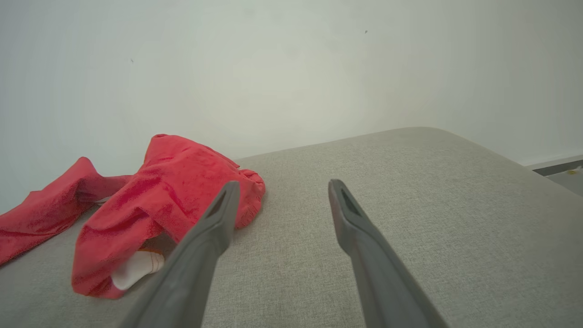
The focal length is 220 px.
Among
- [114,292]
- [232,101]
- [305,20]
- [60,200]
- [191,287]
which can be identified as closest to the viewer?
[191,287]

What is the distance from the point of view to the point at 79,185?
325 millimetres

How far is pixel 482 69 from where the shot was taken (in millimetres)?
576

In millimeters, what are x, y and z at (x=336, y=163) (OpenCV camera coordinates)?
(74, -31, 379)

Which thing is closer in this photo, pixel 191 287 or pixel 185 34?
pixel 191 287

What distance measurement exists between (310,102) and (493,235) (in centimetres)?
50.1

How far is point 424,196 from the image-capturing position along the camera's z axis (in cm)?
27.1

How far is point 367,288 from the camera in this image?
6.4 centimetres

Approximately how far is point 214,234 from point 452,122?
76.9cm

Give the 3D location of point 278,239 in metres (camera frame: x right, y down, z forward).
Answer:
(-0.016, 0.064, 0.248)

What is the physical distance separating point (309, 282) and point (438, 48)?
2.169 ft

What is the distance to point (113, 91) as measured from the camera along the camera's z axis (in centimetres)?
57.1

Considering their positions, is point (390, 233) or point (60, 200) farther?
point (60, 200)

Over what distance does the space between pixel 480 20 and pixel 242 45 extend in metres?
0.591

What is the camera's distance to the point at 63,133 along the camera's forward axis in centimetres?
61.3

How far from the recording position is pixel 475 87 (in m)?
0.597

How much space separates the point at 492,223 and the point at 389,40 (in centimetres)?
51.0

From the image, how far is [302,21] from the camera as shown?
0.520m

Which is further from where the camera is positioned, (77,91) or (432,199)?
(77,91)

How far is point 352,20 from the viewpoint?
1.718ft

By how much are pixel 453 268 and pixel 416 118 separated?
0.554m

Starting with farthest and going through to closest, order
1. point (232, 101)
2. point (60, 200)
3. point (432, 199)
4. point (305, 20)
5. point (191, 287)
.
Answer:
point (232, 101)
point (305, 20)
point (60, 200)
point (432, 199)
point (191, 287)

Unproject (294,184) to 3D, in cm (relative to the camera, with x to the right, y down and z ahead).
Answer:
(0.1, 0.4, 33.9)
